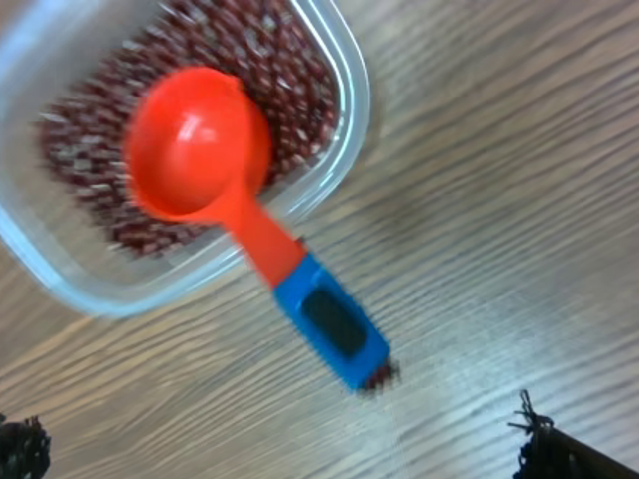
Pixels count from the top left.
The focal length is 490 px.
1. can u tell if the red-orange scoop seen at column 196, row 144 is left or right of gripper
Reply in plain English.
The side of the gripper that the red-orange scoop seen at column 196, row 144 is on is the left.
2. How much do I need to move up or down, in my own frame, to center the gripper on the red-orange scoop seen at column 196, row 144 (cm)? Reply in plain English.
To bring the jaws onto the red-orange scoop seen at column 196, row 144 vertically in the wrist view, the gripper should travel 3.1 centimetres up.
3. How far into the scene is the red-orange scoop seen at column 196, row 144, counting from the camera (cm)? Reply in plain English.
From where the picture was taken, the red-orange scoop seen at column 196, row 144 is about 21.9 centimetres away.
